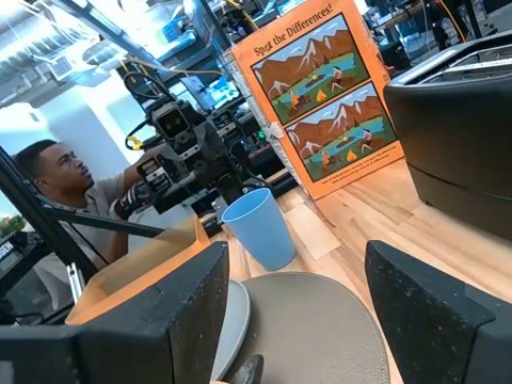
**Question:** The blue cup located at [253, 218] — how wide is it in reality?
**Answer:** 66 millimeters

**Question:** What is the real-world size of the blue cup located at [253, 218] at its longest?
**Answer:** 118 millimeters

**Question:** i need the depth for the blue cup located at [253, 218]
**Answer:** 451 millimeters

